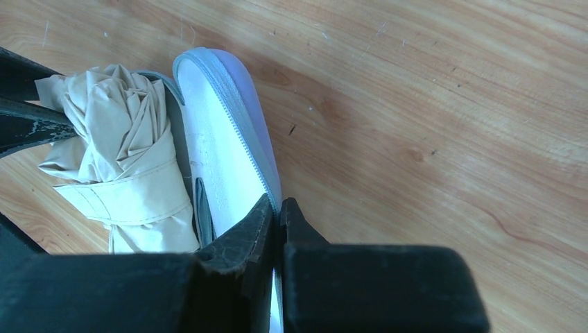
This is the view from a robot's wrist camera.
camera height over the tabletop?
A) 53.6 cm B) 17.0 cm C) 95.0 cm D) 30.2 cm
B
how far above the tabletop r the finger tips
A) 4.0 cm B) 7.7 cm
A
